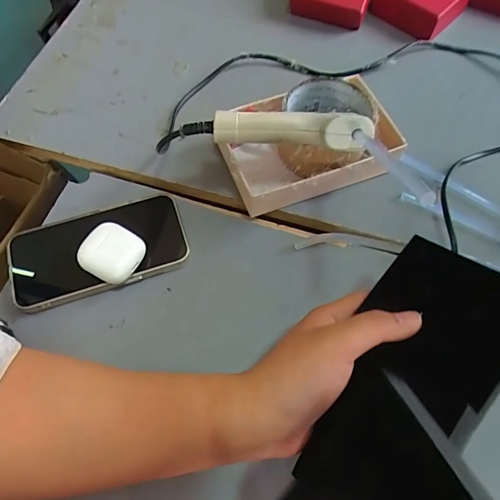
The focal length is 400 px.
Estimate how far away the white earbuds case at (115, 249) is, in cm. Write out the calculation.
Edge pixels: (85, 237), (136, 268)
Physical size ≈ 5.0 cm
Size in the image = √((136 − 85)² + (268 − 237)²) = 60 px
Depth = focal length × physical size / size in the image = 400 × 5.0 / 60 = 33.3 cm
